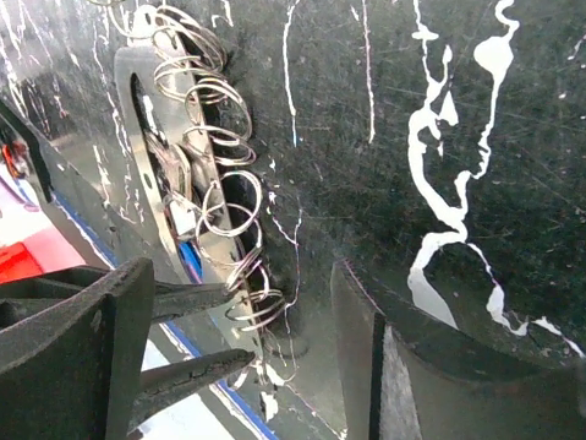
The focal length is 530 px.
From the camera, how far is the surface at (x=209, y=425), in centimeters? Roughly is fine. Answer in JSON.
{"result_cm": 38}

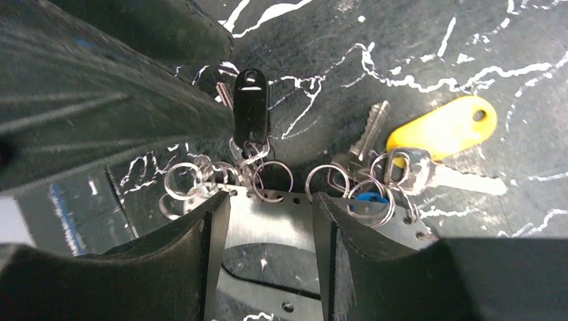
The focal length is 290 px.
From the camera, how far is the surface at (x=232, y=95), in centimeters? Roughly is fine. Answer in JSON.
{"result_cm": 18}

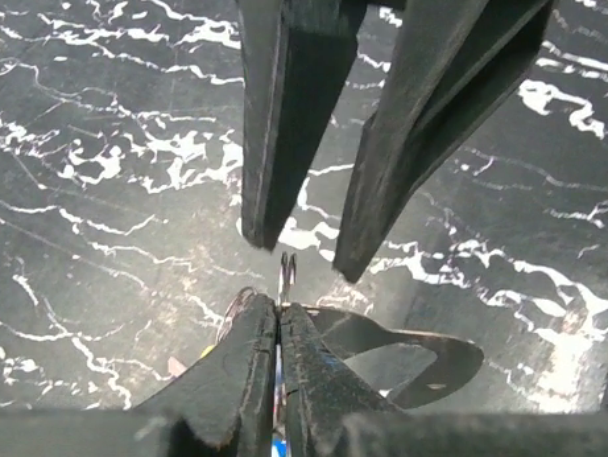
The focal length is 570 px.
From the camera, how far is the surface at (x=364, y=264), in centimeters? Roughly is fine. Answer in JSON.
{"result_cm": 13}

